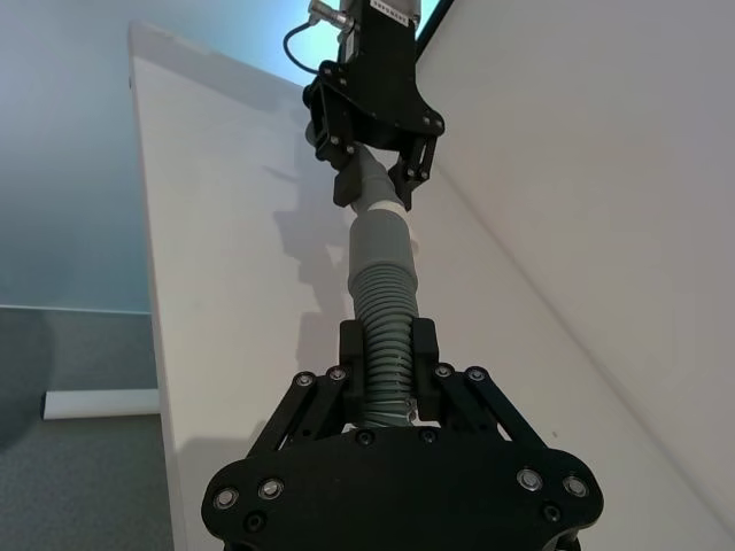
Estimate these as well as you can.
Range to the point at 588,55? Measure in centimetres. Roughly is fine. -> About 64 centimetres
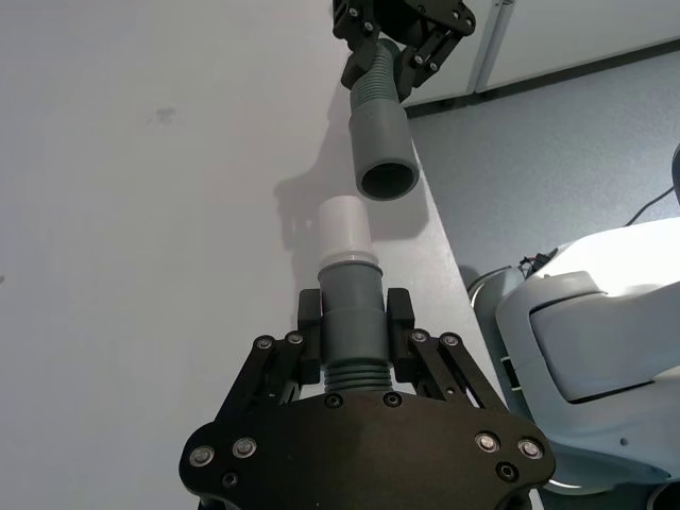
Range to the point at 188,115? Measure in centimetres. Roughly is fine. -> About 34 centimetres
